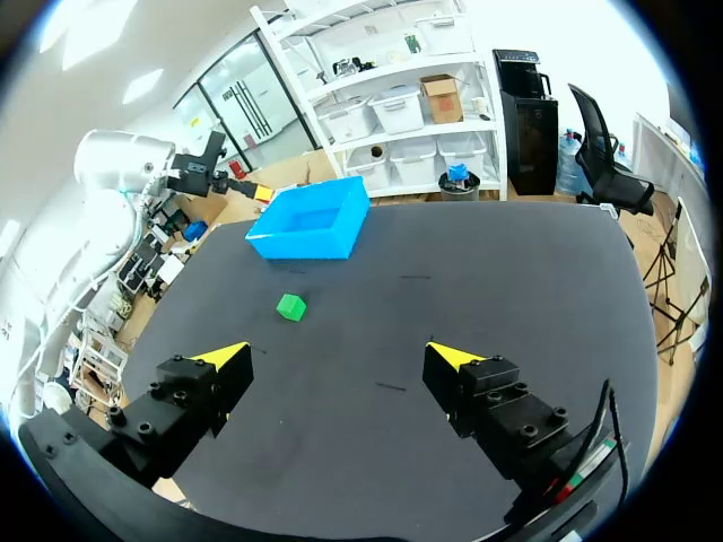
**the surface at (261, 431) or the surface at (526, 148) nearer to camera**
the surface at (261, 431)

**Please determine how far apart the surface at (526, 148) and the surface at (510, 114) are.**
~0.240 m

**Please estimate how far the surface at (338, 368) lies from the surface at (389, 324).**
~0.088 m

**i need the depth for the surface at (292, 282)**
~0.432 m

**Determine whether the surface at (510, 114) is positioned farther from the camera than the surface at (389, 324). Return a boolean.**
true

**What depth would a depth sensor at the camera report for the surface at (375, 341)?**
~0.296 m

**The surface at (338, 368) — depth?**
~0.287 m

